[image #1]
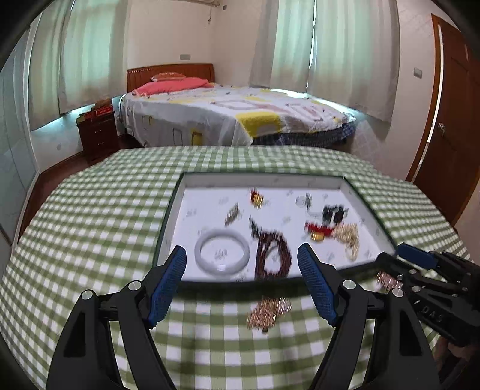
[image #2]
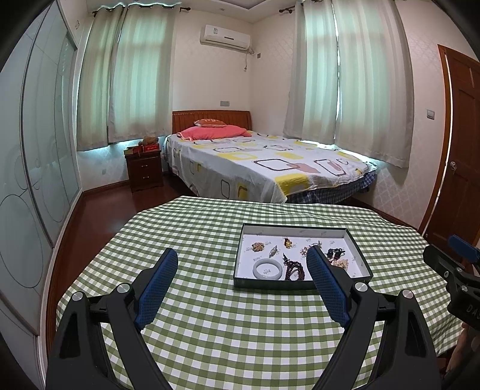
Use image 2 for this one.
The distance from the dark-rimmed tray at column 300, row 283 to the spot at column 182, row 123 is 256 cm.
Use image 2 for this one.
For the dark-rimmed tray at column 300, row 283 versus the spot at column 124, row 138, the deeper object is the spot at column 124, row 138.
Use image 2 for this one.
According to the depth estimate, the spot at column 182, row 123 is 235 cm from the camera.
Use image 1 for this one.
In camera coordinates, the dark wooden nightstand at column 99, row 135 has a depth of 144 cm.
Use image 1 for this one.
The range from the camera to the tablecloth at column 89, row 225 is 24 cm.
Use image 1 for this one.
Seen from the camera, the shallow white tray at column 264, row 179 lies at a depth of 34 cm.
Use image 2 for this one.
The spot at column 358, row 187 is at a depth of 138 cm.
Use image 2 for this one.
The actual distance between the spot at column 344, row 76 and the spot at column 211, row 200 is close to 195 cm.
